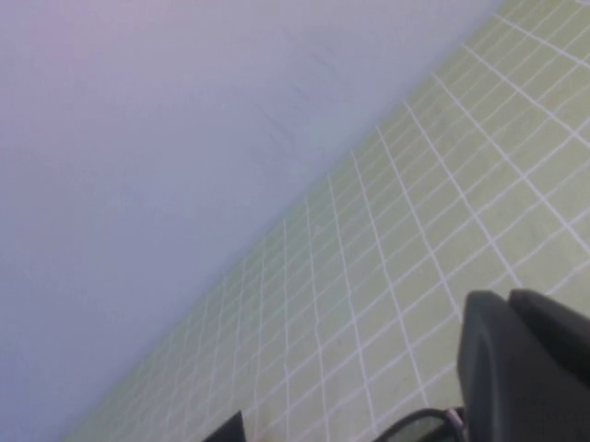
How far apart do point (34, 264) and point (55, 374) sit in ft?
0.84

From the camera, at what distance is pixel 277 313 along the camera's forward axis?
2.160 ft

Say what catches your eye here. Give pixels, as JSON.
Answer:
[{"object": "glasses", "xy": [419, 428]}]

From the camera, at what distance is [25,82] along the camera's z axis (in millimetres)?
714

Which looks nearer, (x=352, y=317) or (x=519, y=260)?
(x=519, y=260)

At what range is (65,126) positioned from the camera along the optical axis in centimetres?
75.7

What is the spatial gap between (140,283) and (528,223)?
26.11 inches

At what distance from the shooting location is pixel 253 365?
632mm

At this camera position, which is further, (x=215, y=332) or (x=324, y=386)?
(x=215, y=332)

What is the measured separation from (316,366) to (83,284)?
53.4cm

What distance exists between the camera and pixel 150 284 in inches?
36.33

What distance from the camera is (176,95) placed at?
737 millimetres

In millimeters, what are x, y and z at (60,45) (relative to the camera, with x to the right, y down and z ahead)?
(-284, -230, 690)

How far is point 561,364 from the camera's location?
88 millimetres

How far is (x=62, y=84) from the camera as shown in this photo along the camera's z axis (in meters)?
0.72

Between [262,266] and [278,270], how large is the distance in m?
0.06

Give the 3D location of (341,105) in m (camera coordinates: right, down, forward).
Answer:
(0.064, -0.170, 0.744)

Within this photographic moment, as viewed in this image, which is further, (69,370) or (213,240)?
(69,370)
